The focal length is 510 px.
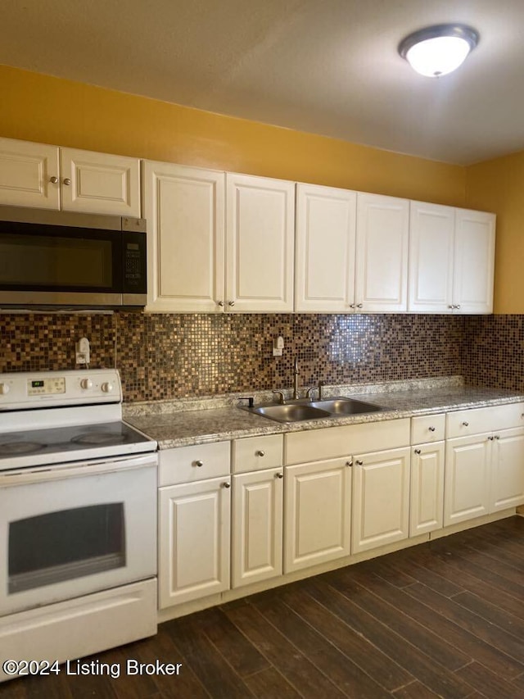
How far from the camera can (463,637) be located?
2.26m

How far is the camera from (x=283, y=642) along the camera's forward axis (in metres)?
2.21

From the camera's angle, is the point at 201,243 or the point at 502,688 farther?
the point at 201,243

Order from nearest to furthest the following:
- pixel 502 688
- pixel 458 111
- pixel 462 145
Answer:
pixel 502 688 < pixel 458 111 < pixel 462 145

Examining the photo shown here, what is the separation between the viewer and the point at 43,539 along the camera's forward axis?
1.99 m

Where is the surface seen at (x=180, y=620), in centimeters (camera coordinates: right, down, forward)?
(-37, 125, 236)

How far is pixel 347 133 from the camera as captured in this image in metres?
3.24

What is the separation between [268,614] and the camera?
243cm

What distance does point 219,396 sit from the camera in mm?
2992

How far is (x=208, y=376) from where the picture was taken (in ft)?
9.74

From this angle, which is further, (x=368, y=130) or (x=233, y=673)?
(x=368, y=130)

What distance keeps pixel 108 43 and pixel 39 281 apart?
104 cm

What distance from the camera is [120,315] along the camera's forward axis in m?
2.68

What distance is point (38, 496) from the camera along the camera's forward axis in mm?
1956

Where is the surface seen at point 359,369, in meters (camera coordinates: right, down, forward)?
(0.68, 0.14, 3.55)

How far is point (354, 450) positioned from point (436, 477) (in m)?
0.71

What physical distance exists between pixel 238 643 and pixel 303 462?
86cm

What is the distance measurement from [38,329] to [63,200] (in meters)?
0.63

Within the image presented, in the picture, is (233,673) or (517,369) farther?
(517,369)

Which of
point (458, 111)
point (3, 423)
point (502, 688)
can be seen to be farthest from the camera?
point (458, 111)

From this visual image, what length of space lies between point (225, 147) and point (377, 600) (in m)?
2.56

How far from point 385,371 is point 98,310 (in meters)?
2.12

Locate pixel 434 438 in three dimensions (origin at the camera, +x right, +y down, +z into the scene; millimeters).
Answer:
(1043, 540, 3111)
